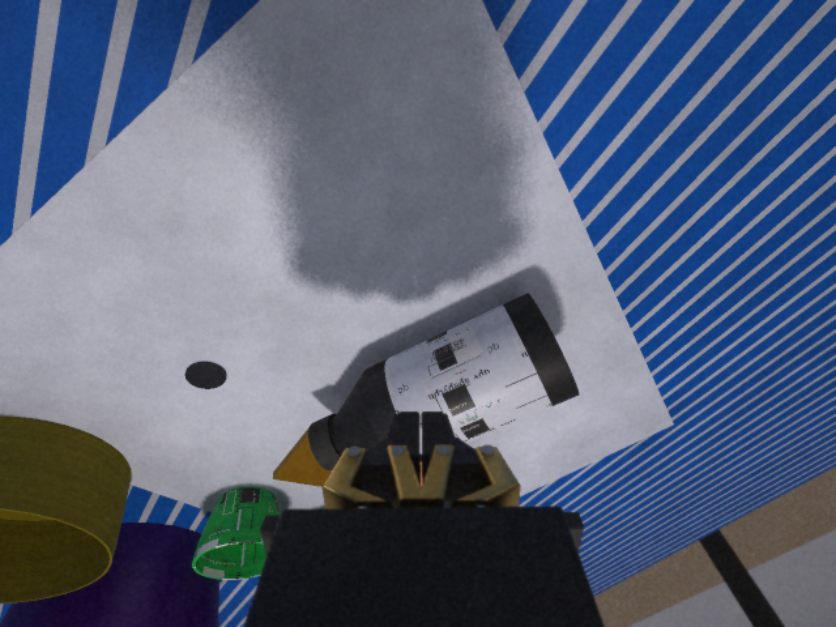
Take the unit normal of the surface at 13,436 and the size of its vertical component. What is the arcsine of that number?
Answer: Roughly 5 degrees.
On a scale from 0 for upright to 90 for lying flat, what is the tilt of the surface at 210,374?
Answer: Roughly 90 degrees.
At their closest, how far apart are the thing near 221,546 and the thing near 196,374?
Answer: Roughly 111 mm.
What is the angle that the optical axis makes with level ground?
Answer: Roughly 48 degrees.
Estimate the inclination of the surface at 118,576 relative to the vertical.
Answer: Roughly 8 degrees.
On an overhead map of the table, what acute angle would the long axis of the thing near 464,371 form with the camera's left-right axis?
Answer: Roughly 25 degrees.
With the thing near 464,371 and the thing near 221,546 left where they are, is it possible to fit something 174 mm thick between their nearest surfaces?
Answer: No.
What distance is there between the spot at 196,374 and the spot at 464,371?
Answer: Roughly 150 mm.
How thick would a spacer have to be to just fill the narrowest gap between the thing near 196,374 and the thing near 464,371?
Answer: Roughly 55 mm.
